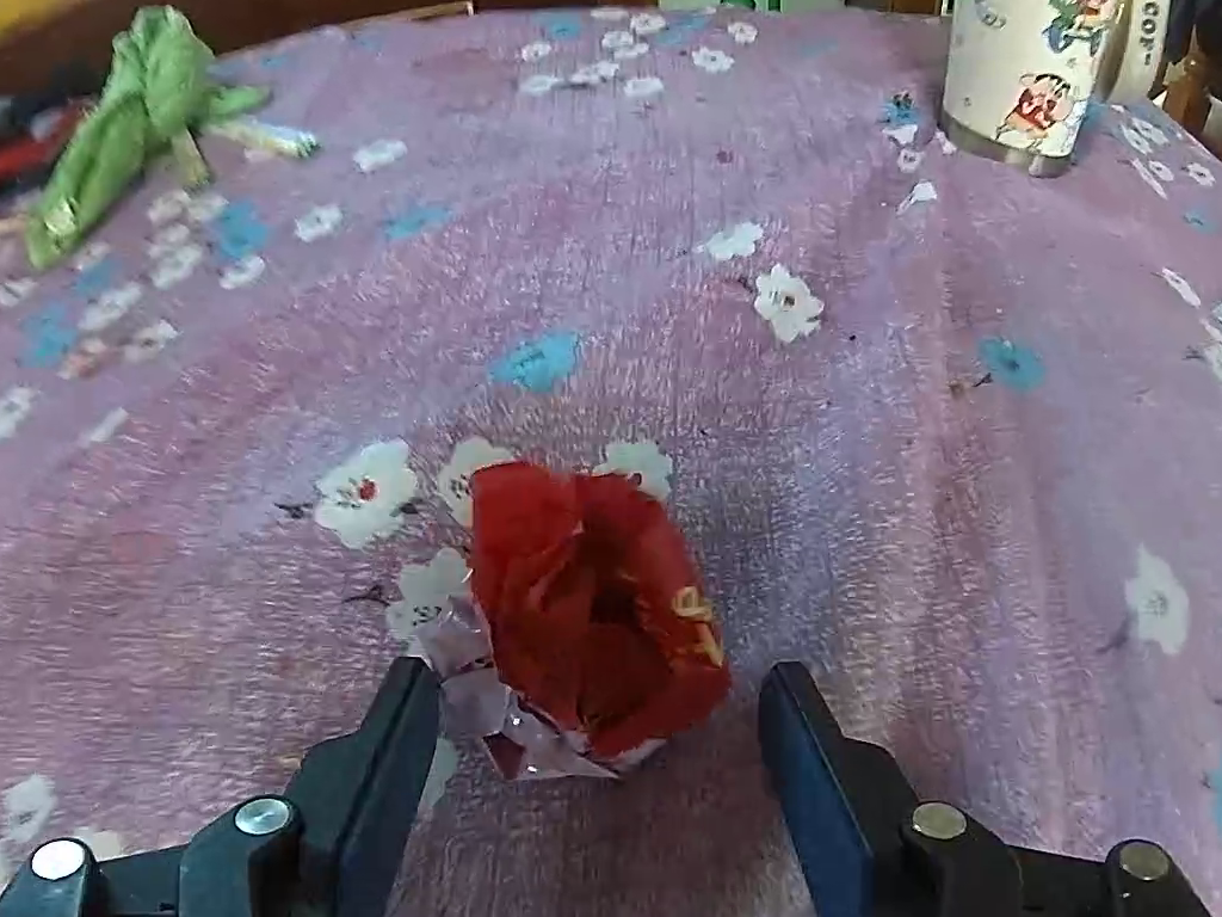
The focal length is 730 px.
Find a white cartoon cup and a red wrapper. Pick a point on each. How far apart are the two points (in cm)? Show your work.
White cartoon cup: pixel (1023, 78), depth: about 23.5 cm
Red wrapper: pixel (579, 611), depth: about 11.1 cm
Gap across the image: about 26.4 cm
Depth gap = 23.5 - 11.1 = 12.4 cm
Straight-line distance = sqrt(gap across the image^2 + depth gap^2) = sqrt(26.4^2 + 12.4^2) = 29.2 cm
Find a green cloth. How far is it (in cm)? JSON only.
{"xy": [161, 88], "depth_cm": 28.4}
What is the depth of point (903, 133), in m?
0.274
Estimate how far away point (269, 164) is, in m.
0.288
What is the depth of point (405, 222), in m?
0.242
